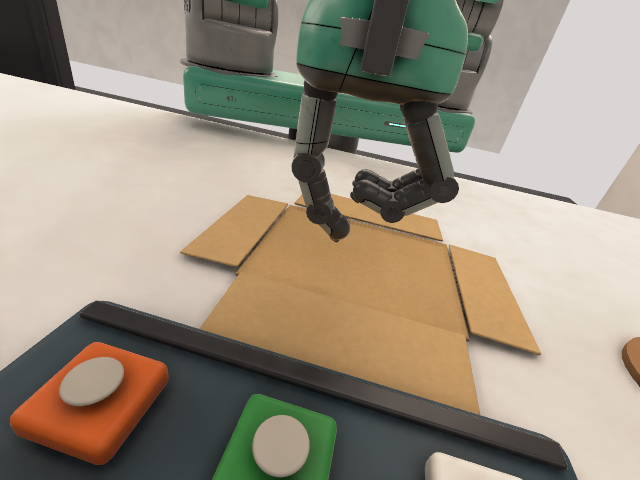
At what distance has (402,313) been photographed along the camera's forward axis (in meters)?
0.23

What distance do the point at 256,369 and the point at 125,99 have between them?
188.56 inches

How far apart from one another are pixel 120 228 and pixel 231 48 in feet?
1.37

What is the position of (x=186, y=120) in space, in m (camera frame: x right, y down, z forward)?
(-0.260, -0.232, 0.613)

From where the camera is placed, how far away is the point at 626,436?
183mm

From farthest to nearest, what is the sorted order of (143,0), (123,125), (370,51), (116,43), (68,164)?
(116,43) > (143,0) > (123,125) > (68,164) > (370,51)

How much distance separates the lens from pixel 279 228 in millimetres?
311

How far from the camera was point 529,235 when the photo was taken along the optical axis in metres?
0.41

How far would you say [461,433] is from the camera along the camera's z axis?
0.14m

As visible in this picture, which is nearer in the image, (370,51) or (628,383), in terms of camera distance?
(370,51)

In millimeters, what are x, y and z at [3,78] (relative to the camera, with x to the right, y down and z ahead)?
(-660, -337, 657)

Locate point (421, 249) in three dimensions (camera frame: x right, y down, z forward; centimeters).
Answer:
(10.4, 1.0, 32.3)

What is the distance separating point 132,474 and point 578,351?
289 mm

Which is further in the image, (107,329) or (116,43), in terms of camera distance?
(116,43)

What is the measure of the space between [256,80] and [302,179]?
0.43 metres

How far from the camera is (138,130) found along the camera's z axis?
51.2 cm

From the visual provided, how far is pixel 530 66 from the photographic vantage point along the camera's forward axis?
4302 mm

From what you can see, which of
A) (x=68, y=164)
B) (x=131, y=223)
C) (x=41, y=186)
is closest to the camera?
(x=131, y=223)

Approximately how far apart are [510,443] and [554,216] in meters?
0.47

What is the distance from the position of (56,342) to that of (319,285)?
0.16 m

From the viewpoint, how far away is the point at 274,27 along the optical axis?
22.87 inches

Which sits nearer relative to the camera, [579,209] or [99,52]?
[579,209]

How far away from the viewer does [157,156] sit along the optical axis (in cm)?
43.0
